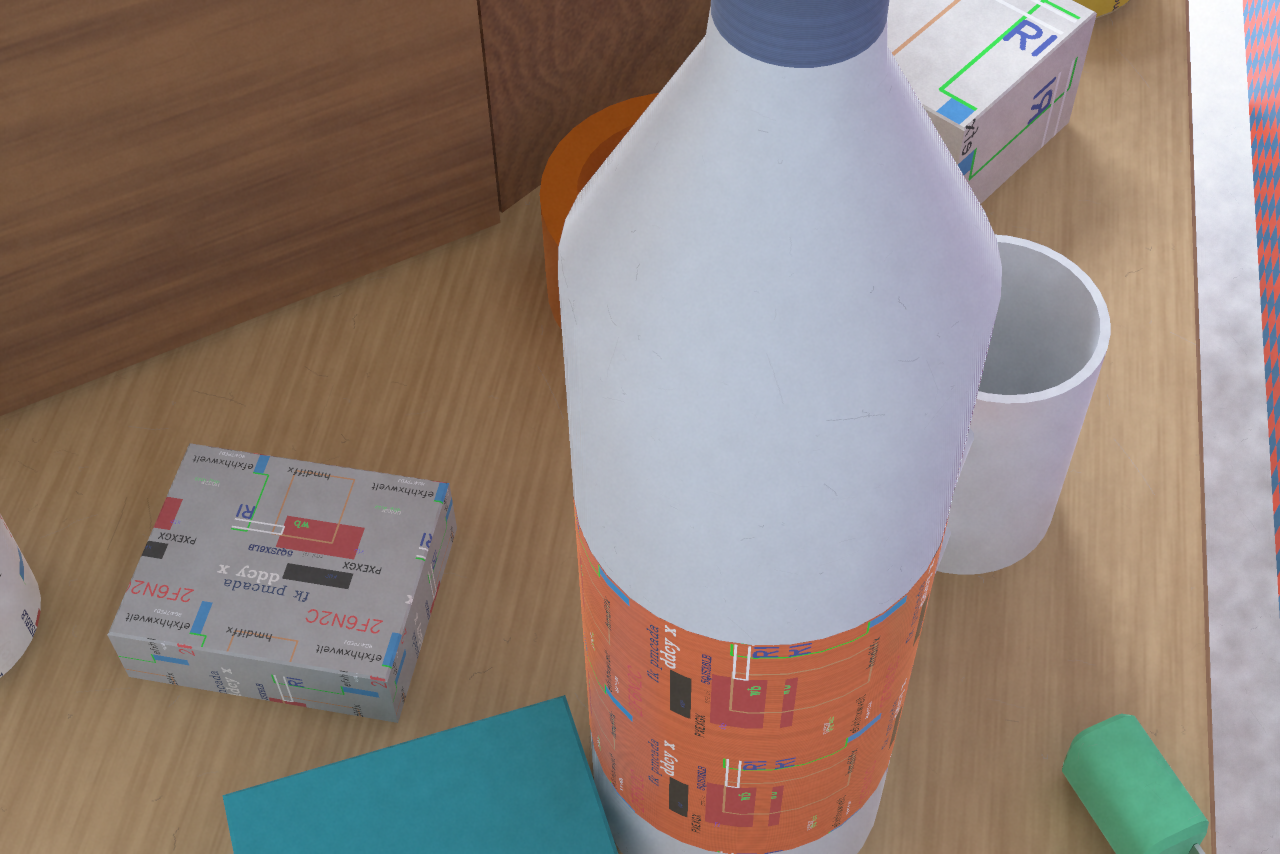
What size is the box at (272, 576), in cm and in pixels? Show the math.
Actual span ~ 9.3 cm
Opposite edges: (142, 554), (433, 604)
Span in pixels = sqrt((433 - 142)**2 + (604 - 554)**2) = 295 px
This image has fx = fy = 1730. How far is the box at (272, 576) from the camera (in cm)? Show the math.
Depth = focal length * actual span / span in pixels = 1730 * 9.3 / 295 = 54.5 cm
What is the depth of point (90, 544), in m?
0.582
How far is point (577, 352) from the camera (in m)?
0.339
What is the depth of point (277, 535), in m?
0.550
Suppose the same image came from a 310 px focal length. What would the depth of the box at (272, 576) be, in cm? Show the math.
Depth = focal length * actual span / span in pixels = 310 * 9.3 / 295 = 9.8 cm
